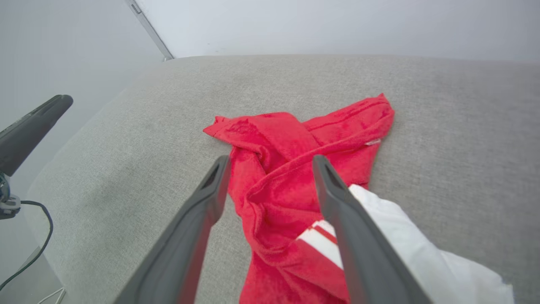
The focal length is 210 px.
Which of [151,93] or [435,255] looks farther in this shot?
[151,93]

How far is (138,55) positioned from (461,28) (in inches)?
40.18

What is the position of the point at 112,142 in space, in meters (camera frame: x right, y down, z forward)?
(-0.289, -0.012, 0.372)

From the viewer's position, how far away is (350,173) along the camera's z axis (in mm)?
180

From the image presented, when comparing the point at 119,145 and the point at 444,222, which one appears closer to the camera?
the point at 444,222

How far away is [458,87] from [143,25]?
1024 mm

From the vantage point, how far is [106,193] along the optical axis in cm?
29.7

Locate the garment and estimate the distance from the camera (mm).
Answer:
(270,198), 176 mm

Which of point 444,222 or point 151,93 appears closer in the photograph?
point 444,222

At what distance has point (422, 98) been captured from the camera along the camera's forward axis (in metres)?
0.238

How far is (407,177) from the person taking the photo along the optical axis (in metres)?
0.184

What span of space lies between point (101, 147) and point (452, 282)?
0.512 meters

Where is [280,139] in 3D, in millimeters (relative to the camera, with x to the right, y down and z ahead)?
(13, -11, 224)

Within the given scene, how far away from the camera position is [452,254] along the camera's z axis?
0.141 metres

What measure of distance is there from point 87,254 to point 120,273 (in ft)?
0.235

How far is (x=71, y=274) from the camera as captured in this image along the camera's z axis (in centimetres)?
24.3

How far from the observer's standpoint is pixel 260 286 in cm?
13.4

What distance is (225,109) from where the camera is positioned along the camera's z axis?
1.065 feet
